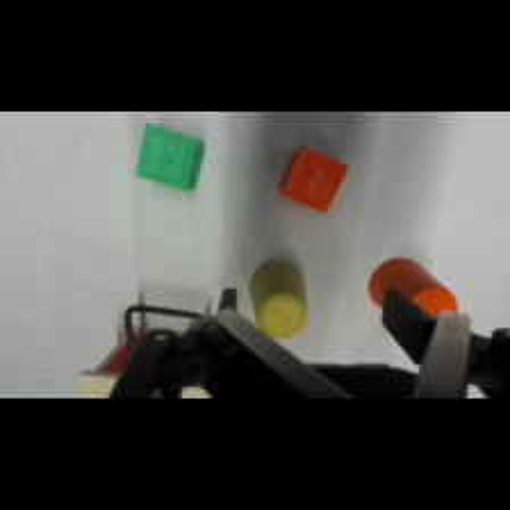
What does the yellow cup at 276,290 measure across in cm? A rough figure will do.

6 cm

